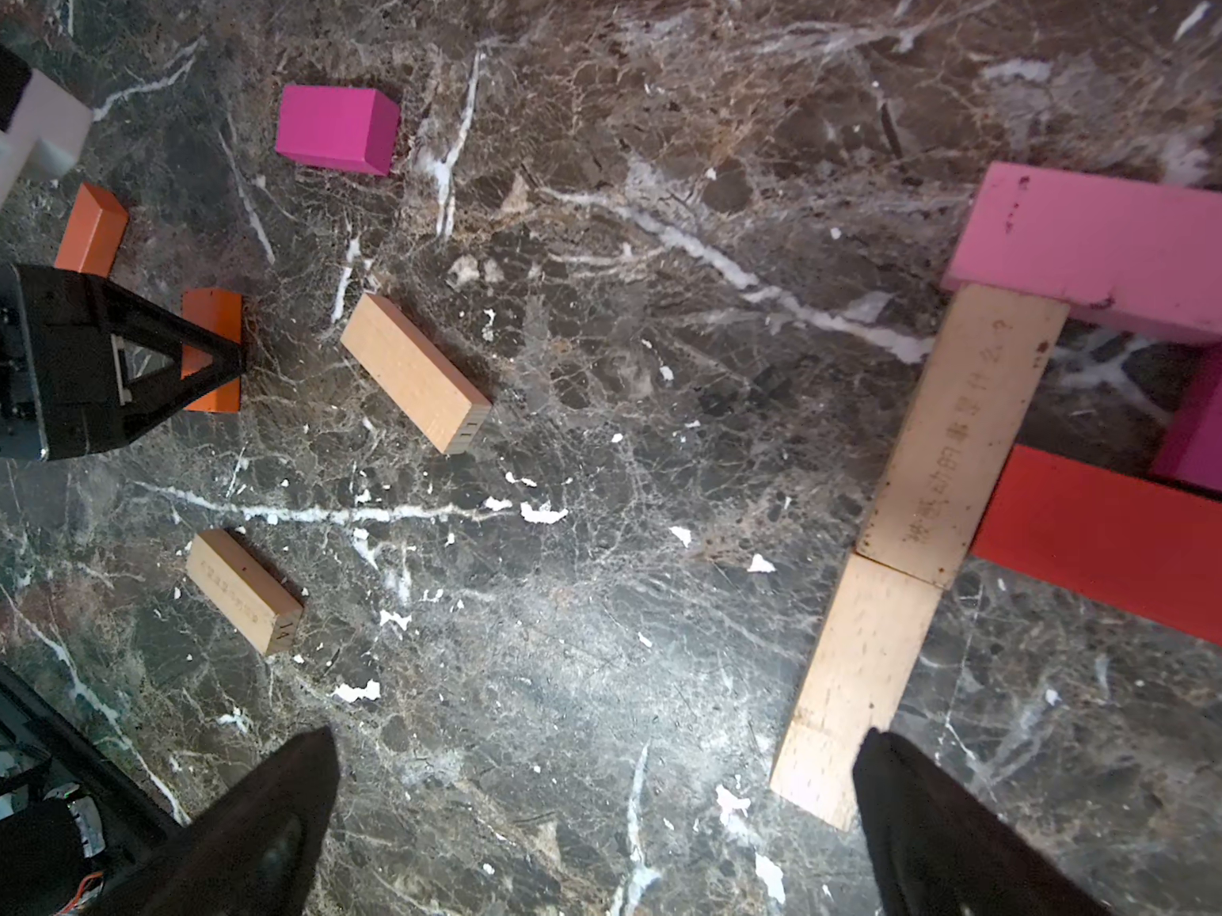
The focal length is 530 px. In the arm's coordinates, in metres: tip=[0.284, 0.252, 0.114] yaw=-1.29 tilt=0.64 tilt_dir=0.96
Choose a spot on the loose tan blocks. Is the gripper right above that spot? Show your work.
Loose tan blocks: at (414, 370)
Where the gripper would land: (715, 615)
Offset right in the image ~ -0.121 m
Offset up in the image ~ 0.085 m
Image right, in the arm's axes = (cos(yaw), sin(yaw)) = (cos(-1.29), sin(-1.29)) = (0.277, -0.961)
Image up, in the arm's axes = (-sin(yaw), cos(yaw)) = (0.961, 0.277)
Move = offset right * image right + offset up * image up = -0.121 * (0.277, -0.961) + 0.085 * (0.961, 0.277) = (0.048, 0.140) m
Target = tip + move = (0.284, 0.252) + (0.048, 0.140) = (0.332, 0.392) m
Length of the move = sqrt(0.048**2 + 0.140**2) = 0.148 m
Lined up (within 0.02 m)? 0.148 >= 0.02, so no
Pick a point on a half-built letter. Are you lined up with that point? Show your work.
Half-built letter: at (965, 434)
Where the gripper would land: (715, 615)
Offset right in the image ~ 0.070 m
Offset up in the image ~ 0.057 m
Image right, in the arm's axes = (cos(yaw), sin(yaw)) = (cos(-1.29), sin(-1.29)) = (0.277, -0.961)
Image up, in the arm's axes = (-sin(yaw), cos(yaw)) = (0.961, 0.277)
Move = offset right * image right + offset up * image up = 0.070 * (0.277, -0.961) + 0.057 * (0.961, 0.277) = (0.074, -0.051) m
Target = tip + move = (0.284, 0.252) + (0.074, -0.051) = (0.358, 0.201) m
Length of the move = sqrt(0.074**2 + (-0.051)**2) = 0.090 m
Lined up (within 0.02 m)? 0.090 >= 0.02, so no
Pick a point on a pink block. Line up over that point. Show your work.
Pink block: at (1121, 246)
Where the gripper would land: (715, 615)
Offset right in the image ~ 0.102 m
Offset up in the image ~ 0.099 m
Image right, in the arm's axes = (cos(yaw), sin(yaw)) = (cos(-1.29), sin(-1.29)) = (0.277, -0.961)
Image up, in the arm's axes = (-sin(yaw), cos(yaw)) = (0.961, 0.277)
Move = offset right * image right + offset up * image up = 0.102 * (0.277, -0.961) + 0.099 * (0.961, 0.277) = (0.123, -0.071) m
Target = tip + move = (0.284, 0.252) + (0.123, -0.071) = (0.407, 0.181) m
Length of the move = sqrt(0.123**2 + (-0.071)**2) = 0.142 m
Lined up already (within 0.02 m)? 0.142 >= 0.02, so no
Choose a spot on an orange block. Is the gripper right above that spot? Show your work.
Orange block: at (213, 308)
Where the gripper would land: (715, 615)
Offset right in the image ~ -0.255 m
Offset up in the image ~ 0.125 m
Image right, in the arm's axes = (cos(yaw), sin(yaw)) = (cos(-1.29), sin(-1.29)) = (0.277, -0.961)
Image up, in the arm's axes = (-sin(yaw), cos(yaw)) = (0.961, 0.277)
Move = offset right * image right + offset up * image up = -0.255 * (0.277, -0.961) + 0.125 * (0.961, 0.277) = (0.049, 0.280) m
Target = tip + move = (0.284, 0.252) + (0.049, 0.280) = (0.333, 0.532) m
Length of the move = sqrt(0.049**2 + 0.280**2) = 0.284 m
Lined up (within 0.02 m)? 0.284 >= 0.02, so no
